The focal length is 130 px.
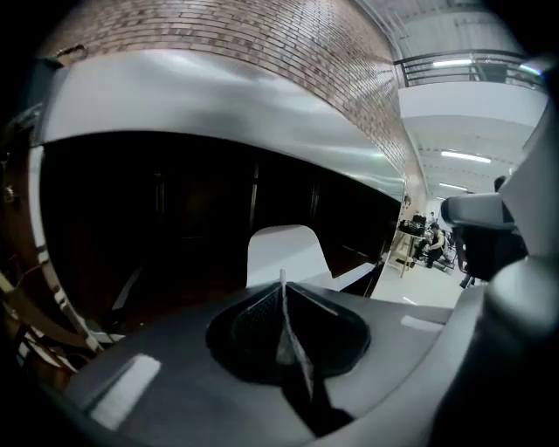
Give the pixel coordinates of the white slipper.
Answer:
(284, 252)

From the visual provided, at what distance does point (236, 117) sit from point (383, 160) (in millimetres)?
286

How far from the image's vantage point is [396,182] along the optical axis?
0.29m

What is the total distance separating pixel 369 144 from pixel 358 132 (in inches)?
1.65

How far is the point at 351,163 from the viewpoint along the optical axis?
0.540ft

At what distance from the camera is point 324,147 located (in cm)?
13.4

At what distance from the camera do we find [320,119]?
12.2 centimetres

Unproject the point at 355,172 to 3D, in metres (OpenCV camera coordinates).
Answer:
(0.113, -0.072, 0.175)

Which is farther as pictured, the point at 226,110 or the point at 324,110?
the point at 324,110

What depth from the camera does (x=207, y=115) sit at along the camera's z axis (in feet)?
0.24

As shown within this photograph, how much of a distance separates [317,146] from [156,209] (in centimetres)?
45.6

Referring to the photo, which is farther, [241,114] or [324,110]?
[324,110]

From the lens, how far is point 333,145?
0.458ft

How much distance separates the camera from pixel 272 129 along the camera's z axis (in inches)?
3.97

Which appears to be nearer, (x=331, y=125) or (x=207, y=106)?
(x=207, y=106)

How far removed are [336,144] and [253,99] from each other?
108mm

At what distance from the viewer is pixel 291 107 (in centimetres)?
10.3

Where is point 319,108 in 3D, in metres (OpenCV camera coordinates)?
(0.043, -0.124, 0.117)
